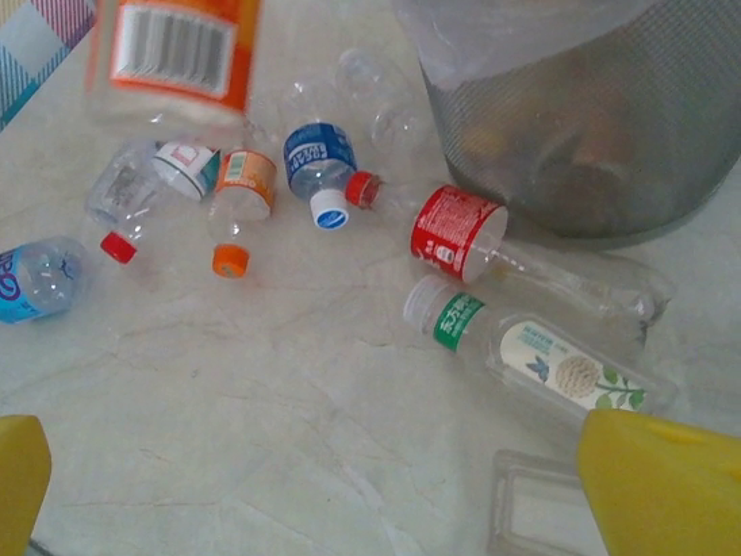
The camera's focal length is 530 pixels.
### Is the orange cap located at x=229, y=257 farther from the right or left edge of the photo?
right

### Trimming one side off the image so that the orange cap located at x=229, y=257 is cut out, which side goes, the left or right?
left

